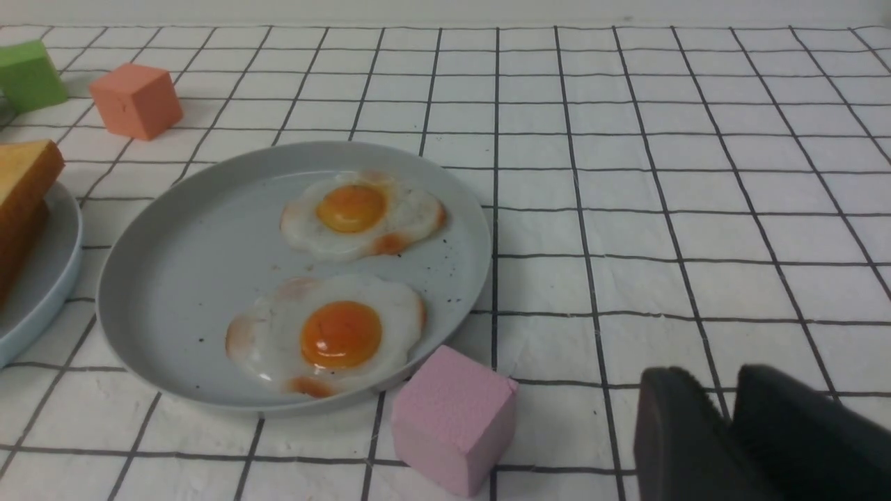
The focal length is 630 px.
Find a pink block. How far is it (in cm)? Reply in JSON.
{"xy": [452, 417], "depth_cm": 22.2}
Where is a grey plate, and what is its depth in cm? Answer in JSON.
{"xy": [188, 265], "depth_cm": 32.6}
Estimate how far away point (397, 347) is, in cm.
27.9
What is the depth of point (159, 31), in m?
0.538
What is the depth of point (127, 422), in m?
0.262
